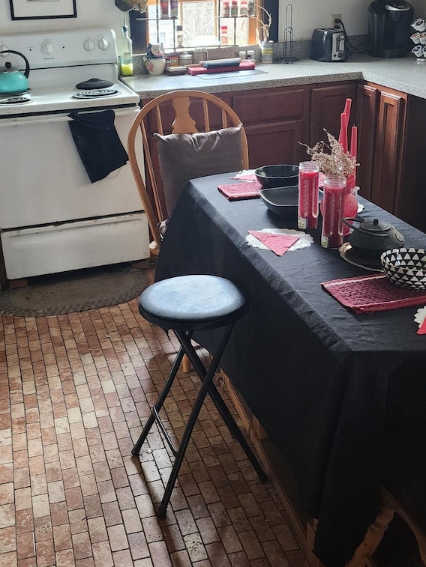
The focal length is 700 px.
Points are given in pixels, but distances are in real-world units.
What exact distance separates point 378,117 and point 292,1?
3.30ft

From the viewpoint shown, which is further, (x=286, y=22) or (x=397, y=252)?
(x=286, y=22)

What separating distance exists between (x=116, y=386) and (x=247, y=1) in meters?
2.57

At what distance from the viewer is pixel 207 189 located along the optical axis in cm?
256

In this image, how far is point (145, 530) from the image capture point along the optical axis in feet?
6.82

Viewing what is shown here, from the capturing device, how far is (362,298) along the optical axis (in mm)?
1747

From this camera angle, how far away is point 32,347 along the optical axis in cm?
305

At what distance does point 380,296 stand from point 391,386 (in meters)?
0.27

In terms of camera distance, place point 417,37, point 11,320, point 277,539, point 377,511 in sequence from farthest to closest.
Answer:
point 417,37, point 11,320, point 277,539, point 377,511

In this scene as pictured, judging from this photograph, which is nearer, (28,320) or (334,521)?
(334,521)

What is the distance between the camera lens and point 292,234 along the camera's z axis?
2.15 meters

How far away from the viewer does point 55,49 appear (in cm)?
376

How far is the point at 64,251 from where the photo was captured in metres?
3.56

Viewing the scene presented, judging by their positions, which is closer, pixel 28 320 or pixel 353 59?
pixel 28 320

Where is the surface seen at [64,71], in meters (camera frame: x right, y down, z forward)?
(-0.83, -1.18, 3.81)

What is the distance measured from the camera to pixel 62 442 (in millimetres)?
2454

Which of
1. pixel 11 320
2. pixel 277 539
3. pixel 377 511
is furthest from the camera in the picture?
pixel 11 320

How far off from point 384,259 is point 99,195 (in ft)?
6.60

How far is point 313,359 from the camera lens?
1673mm

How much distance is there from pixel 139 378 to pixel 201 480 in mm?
647

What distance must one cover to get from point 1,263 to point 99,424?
4.51 feet

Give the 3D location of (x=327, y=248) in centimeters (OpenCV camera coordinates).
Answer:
(33, -10, 205)

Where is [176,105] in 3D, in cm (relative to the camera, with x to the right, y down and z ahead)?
(-15, -74, 288)
